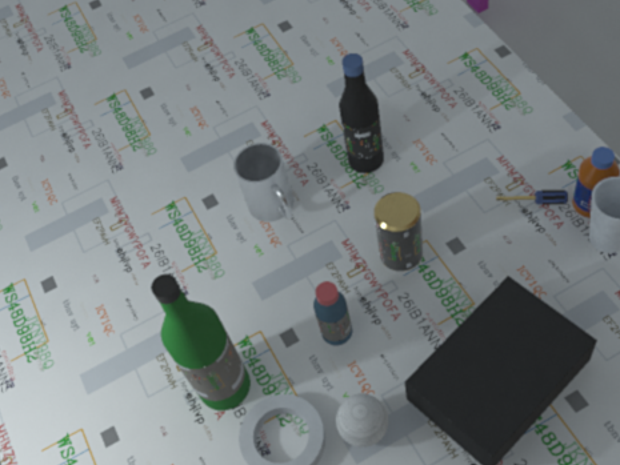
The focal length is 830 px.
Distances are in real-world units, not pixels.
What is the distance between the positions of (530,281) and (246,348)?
42.5 centimetres

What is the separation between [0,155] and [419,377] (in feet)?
2.85

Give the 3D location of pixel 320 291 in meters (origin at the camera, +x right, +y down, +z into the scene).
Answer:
(0.014, 0.078, 1.103)

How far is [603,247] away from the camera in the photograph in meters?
1.20

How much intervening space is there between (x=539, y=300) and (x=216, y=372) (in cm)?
44.0

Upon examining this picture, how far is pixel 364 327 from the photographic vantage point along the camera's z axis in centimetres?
120.3

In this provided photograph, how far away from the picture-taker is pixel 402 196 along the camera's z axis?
3.831ft

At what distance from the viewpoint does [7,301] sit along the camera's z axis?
1314mm

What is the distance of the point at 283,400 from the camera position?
1136 mm

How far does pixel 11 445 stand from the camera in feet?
3.88

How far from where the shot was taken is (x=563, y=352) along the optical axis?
1.07 meters

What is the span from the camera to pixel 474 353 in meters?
1.09

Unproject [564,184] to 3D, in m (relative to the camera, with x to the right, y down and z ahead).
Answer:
(0.396, -0.075, 1.284)

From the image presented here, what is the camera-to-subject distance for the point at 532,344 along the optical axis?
1.08 meters

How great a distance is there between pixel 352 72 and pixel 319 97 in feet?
0.93

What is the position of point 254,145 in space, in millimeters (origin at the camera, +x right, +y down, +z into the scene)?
(-86, -134, 1275)
